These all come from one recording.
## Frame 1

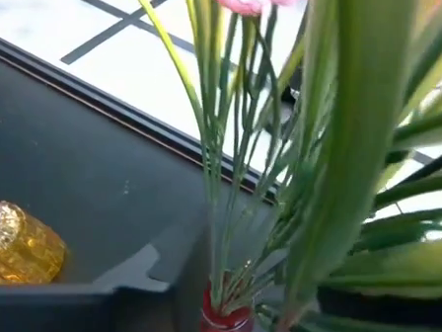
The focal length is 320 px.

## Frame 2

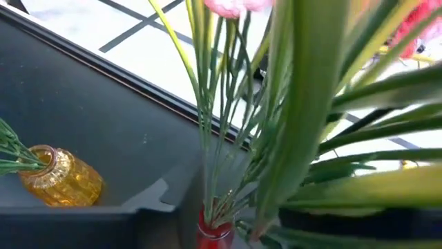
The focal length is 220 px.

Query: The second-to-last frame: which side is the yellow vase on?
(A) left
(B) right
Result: A
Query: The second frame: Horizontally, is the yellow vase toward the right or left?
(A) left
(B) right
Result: A
